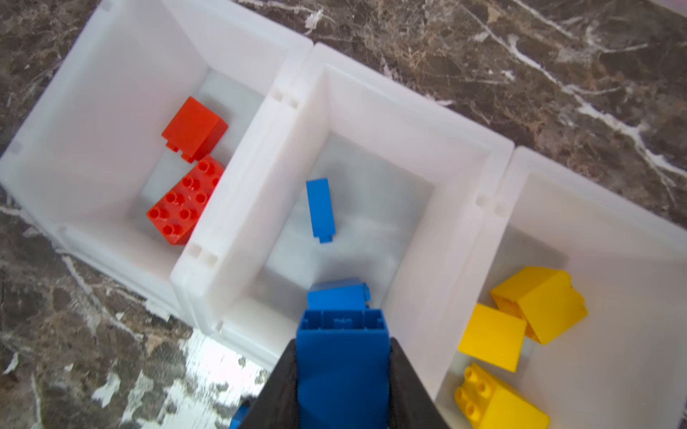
(1) Sweeping a ruler's edge top-to-bottom across the picture, which object does it meet first, the blue lego seen at column 318, row 186 or the small yellow lego seen at column 537, row 297?
Solution: the blue lego
(2) Suppose the blue lego seen at column 318, row 186 stays put and the small yellow lego seen at column 537, row 297 gets nudged toward it. Seen from the camera, does the small yellow lego seen at column 537, row 297 slide left or right?
Solution: left
(3) If the yellow brick seen at column 495, row 331 is handed over to where the blue lego seen at column 318, row 186 sits, which way does it travel in the image, right or left?
Solution: left
